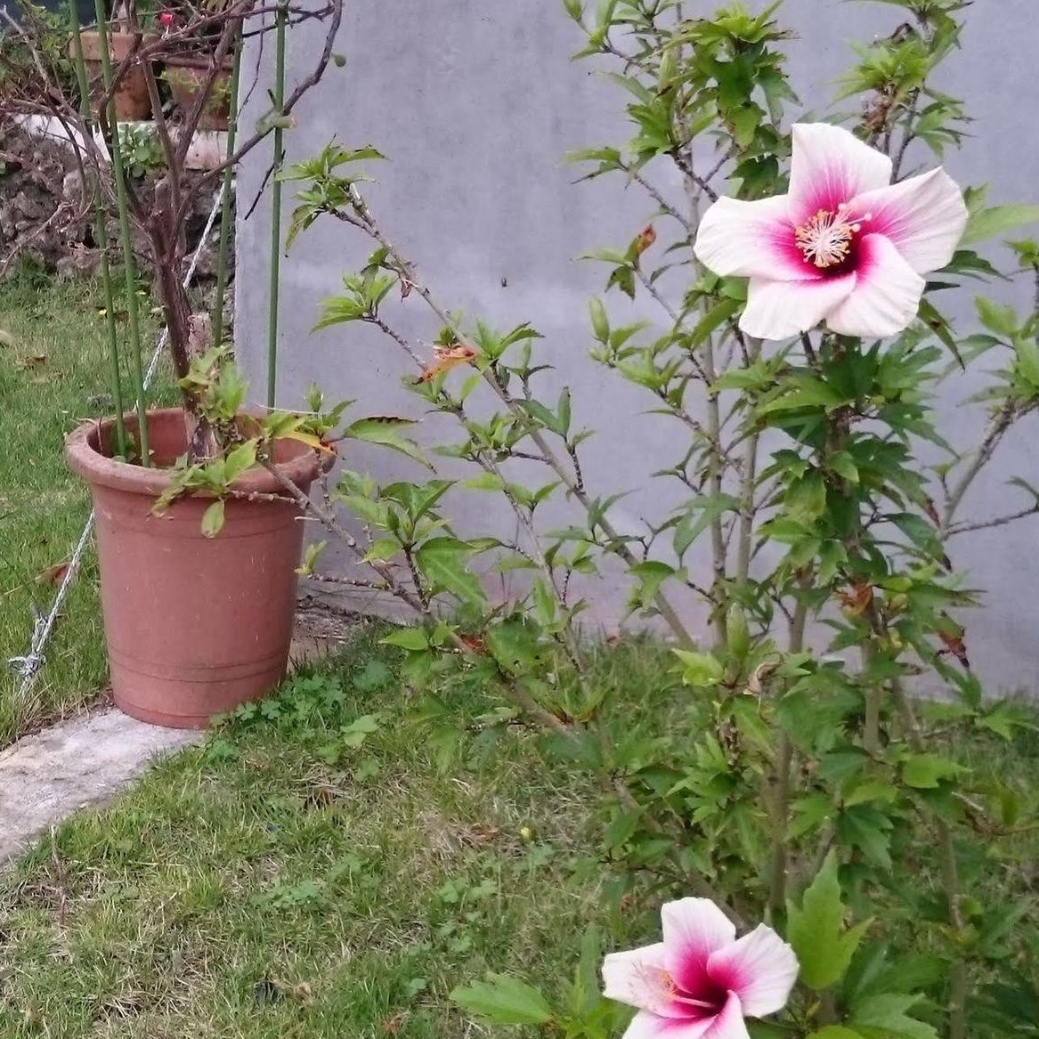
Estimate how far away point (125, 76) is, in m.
6.211
